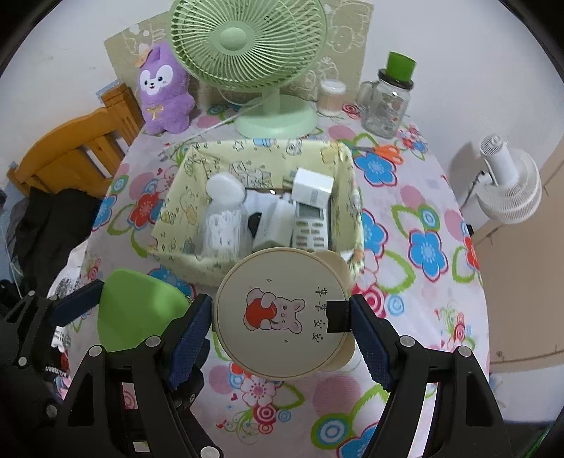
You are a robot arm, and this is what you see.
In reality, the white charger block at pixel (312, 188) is 4.6 cm wide.
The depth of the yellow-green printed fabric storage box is 25.9 cm.
